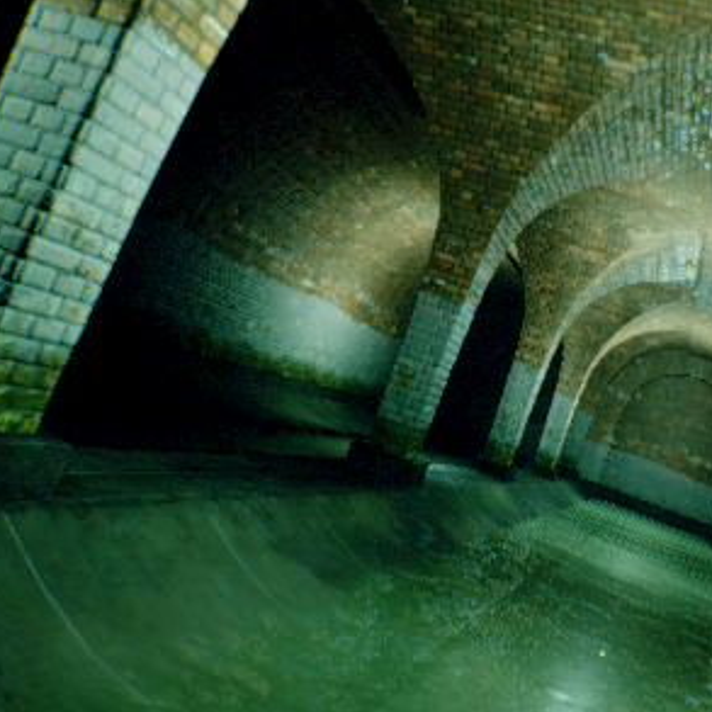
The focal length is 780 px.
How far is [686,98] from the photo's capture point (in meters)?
6.64

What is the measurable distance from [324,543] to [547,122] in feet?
14.0

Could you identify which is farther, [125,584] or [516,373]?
[516,373]

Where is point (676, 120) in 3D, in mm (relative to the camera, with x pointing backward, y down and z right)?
(-7068, -2331, 3171)

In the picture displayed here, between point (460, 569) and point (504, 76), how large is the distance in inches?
171

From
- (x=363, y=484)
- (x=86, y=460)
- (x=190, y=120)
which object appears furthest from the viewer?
(x=190, y=120)

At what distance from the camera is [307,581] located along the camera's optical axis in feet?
14.6

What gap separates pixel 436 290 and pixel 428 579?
119 inches

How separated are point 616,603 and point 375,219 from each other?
933cm

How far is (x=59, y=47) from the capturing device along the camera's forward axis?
3.10m

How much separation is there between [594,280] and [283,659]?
31.0 ft

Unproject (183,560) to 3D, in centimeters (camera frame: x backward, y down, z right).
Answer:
(-378, 89, -73)

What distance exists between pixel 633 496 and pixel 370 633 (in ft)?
59.9

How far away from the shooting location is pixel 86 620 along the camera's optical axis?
302 centimetres

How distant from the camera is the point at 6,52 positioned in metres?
8.24

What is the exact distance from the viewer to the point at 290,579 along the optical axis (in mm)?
4340

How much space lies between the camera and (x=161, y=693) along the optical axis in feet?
9.41

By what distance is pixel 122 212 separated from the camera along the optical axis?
11.0ft

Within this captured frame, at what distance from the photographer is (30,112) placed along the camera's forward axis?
311 centimetres

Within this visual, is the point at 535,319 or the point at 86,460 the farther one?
the point at 535,319

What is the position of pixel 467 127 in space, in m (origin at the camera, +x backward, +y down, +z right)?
(-7.35, -2.25, 1.12)

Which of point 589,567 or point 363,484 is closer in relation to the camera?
point 363,484

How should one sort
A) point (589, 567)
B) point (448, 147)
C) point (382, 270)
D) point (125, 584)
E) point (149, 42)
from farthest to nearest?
point (382, 270) → point (589, 567) → point (448, 147) → point (125, 584) → point (149, 42)
